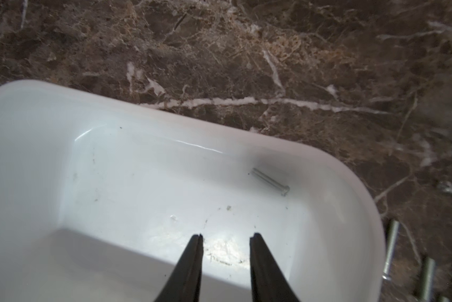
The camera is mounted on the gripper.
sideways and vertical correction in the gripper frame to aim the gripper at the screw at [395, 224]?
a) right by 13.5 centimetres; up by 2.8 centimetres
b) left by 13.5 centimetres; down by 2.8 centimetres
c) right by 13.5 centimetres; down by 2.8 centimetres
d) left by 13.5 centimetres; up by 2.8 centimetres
c
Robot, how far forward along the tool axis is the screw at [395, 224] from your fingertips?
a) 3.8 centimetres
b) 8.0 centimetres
a
